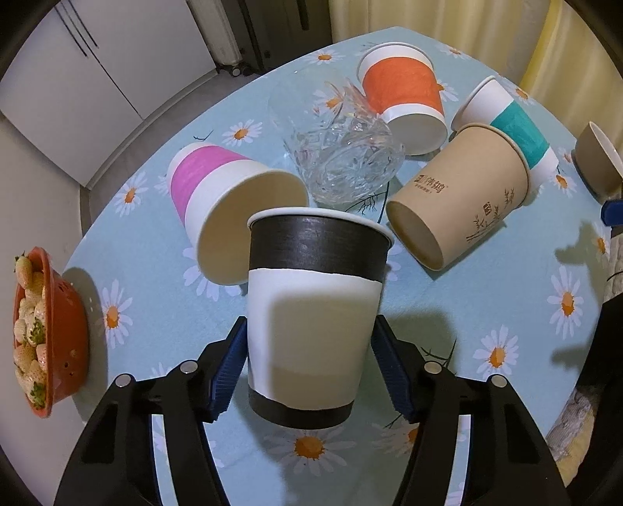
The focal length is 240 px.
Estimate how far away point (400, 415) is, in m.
0.12
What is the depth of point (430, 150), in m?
0.17
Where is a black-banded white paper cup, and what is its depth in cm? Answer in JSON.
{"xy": [316, 264], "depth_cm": 8.8}
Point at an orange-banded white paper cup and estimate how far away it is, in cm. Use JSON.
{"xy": [394, 72], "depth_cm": 13.8}
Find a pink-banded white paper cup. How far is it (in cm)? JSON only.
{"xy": [217, 188], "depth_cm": 10.0}
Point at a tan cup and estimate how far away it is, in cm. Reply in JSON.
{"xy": [466, 190], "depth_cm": 10.3}
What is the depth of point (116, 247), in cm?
19.1
